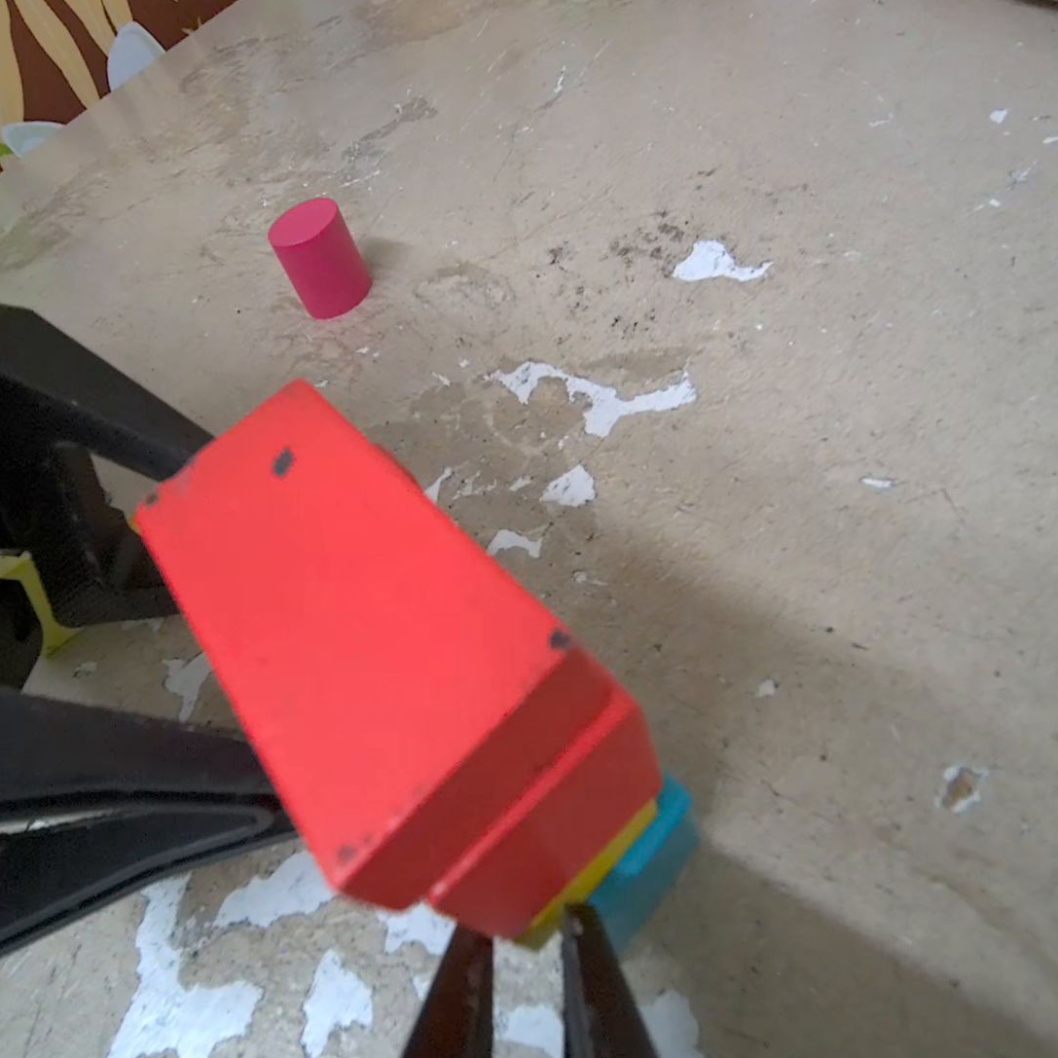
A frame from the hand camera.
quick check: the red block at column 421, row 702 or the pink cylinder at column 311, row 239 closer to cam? The red block
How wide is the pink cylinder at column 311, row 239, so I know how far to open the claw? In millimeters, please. Approx. 28 millimeters
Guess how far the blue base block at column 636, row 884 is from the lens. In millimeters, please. Approx. 109 millimeters
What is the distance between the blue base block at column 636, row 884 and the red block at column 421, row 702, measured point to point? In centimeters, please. Approx. 6.6 centimeters
